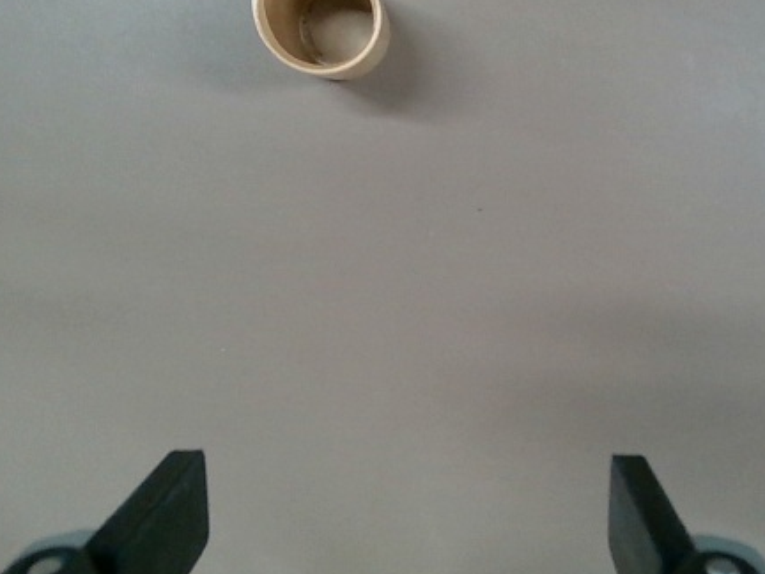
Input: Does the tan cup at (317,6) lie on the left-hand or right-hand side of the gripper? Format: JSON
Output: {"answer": "left"}
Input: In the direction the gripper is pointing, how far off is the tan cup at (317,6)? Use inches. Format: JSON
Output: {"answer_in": 15.5}
